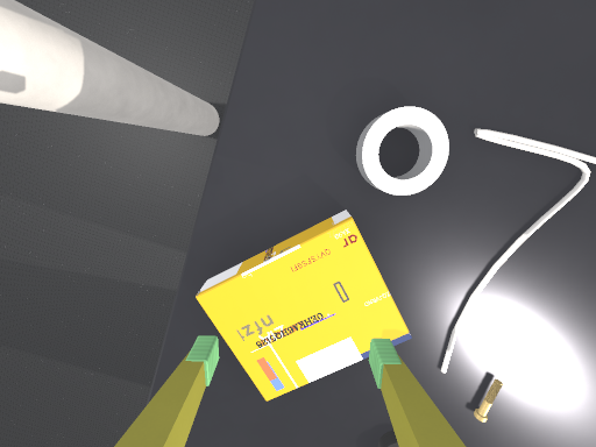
Along the viewing direction, how far away is the box @ (x=303, y=307)? Measure in centimeters. 18.7
Find the distance between the surface at (x=297, y=374) and the camera. Measure in centimeters. 19.9
Can you measure the box @ (x=303, y=307) to the bolt @ (x=488, y=402)? Measure in centimeters. 17.9
how far away is the surface at (x=522, y=194) from the camera in this shot
Measure in centimeters. 19.4
In this picture, how far from the camera is the bolt @ (x=488, y=402)? Measure in centimeters. 22.9
